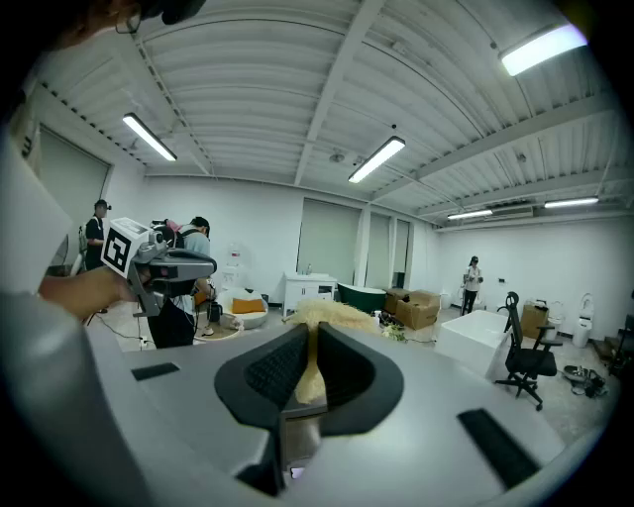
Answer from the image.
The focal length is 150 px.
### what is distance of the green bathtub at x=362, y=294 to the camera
2924 mm

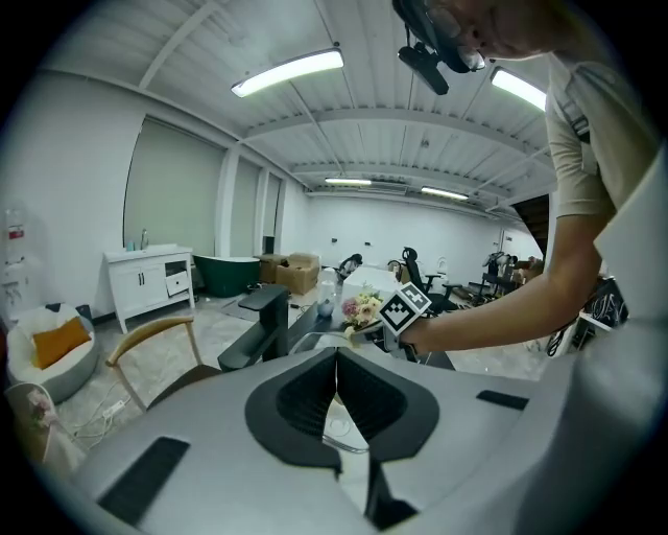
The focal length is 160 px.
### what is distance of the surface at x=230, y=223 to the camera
2559 mm

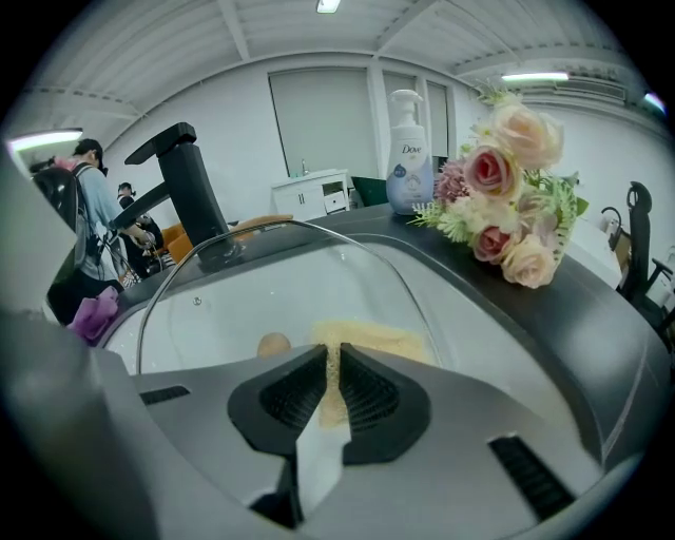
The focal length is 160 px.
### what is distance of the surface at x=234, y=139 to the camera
1688 mm

